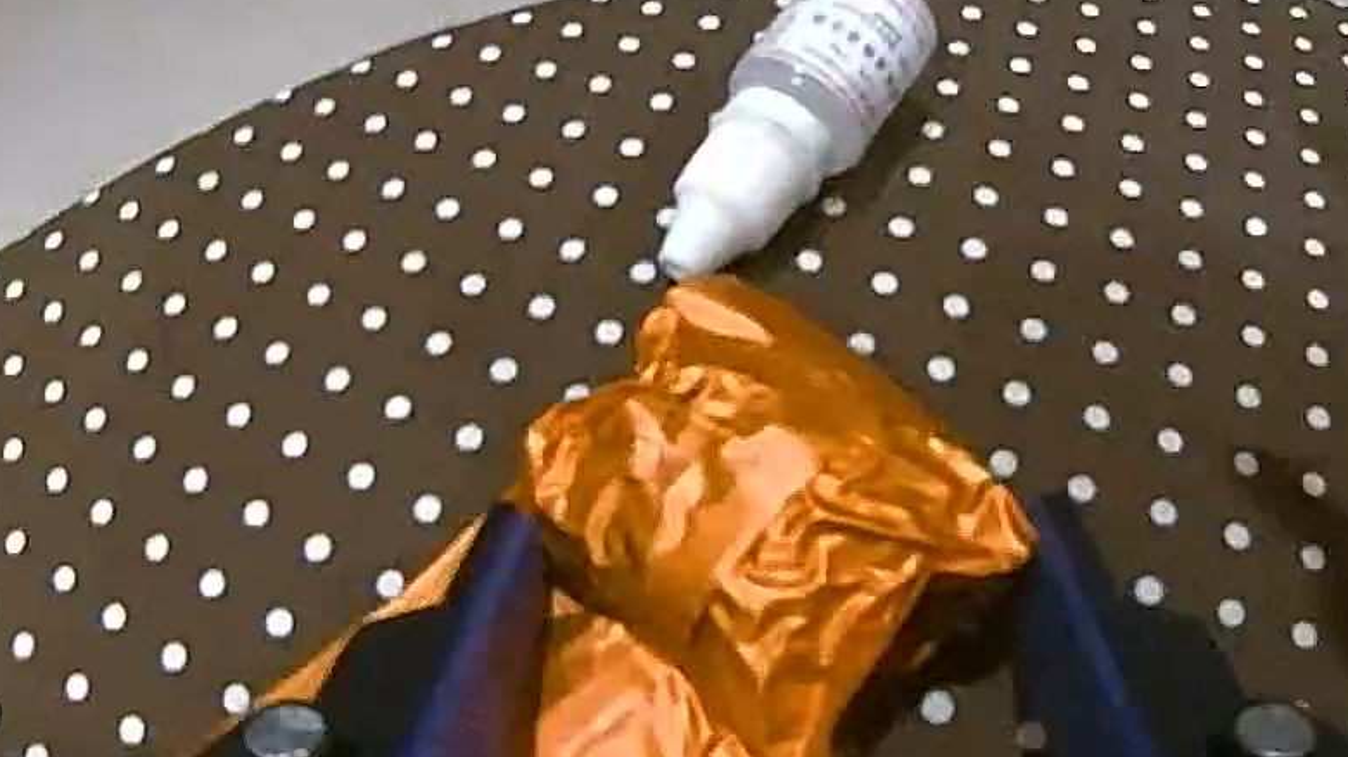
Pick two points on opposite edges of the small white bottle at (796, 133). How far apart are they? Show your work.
Actual size ~ 2.4 cm
Edge pixels: (728, 86), (849, 170)
Size in the image = sqrt((849 - 728)**2 + (170 - 86)**2) = 147 px
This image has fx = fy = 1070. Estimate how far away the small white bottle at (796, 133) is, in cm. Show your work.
Distance from the camera = focal length * actual size / size in the image = 1070 * 2.4 / 147 = 17.5 cm
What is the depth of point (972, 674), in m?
0.125
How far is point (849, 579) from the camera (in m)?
0.109
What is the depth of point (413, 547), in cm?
13.6
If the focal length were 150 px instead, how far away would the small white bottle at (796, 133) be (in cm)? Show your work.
Distance from the camera = focal length * actual size / size in the image = 150 * 2.4 / 147 = 2.4 cm
